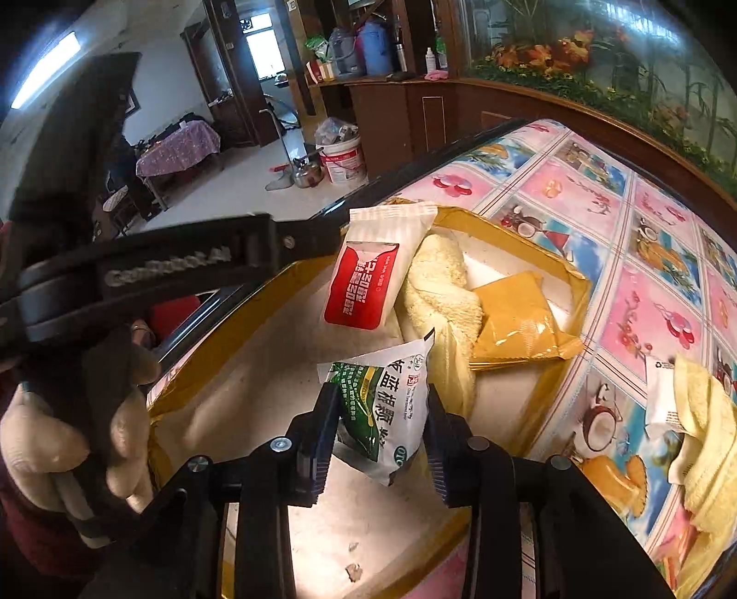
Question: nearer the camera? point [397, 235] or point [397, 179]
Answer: point [397, 235]

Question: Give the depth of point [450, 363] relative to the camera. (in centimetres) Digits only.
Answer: 15.4

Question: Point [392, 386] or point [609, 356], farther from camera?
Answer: point [609, 356]

